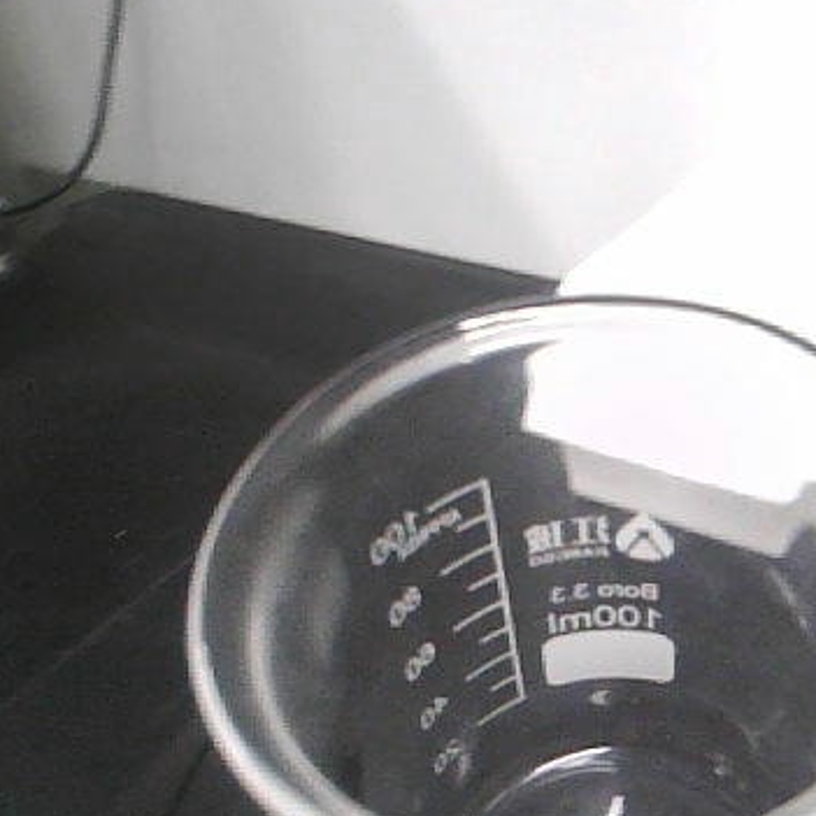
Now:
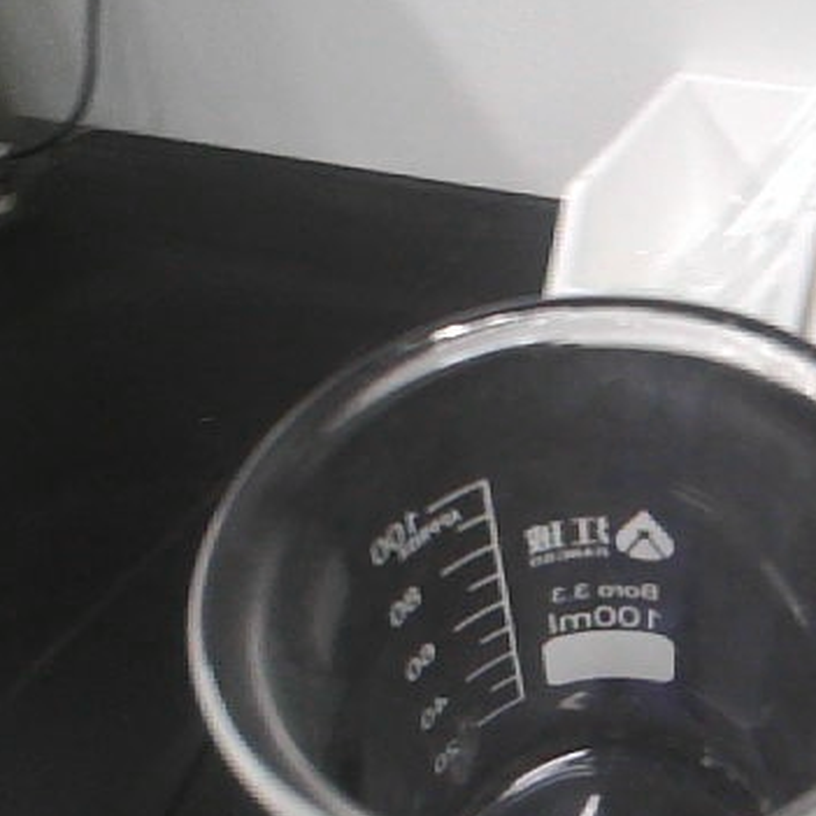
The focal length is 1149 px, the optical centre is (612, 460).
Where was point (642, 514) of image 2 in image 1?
moved
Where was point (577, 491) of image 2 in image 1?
moved
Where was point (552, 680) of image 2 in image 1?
moved
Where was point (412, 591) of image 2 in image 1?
moved
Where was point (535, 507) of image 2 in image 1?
moved
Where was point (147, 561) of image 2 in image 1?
[6, 707]
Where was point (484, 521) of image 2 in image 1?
moved
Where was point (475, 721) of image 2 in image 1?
moved
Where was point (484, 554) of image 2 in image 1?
moved
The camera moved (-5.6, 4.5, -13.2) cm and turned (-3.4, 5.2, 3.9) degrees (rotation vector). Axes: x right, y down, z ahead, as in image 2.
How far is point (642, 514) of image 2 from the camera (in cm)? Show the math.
Match in image 1: it moved, so can't triangulate
Estimated depth ≈ 12.6 cm
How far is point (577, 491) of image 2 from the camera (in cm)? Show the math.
Match in image 1: it moved, so can't triangulate
Estimated depth ≈ 12.4 cm
